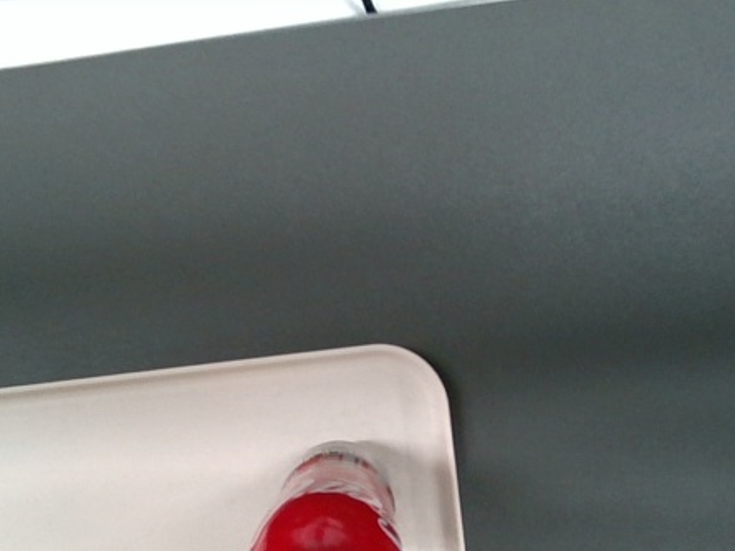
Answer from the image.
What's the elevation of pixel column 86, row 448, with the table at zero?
0 mm
